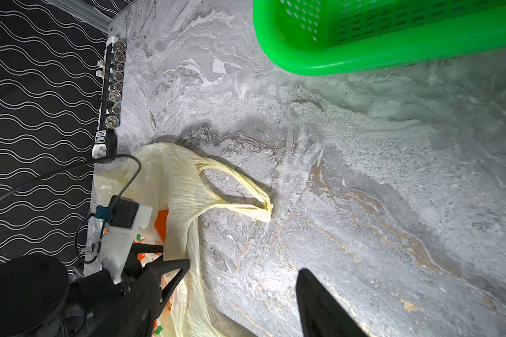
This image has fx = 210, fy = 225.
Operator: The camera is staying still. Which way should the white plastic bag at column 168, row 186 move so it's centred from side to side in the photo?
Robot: right
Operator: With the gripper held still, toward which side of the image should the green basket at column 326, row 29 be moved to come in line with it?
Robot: left
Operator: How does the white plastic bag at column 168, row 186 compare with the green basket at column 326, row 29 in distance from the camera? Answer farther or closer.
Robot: farther
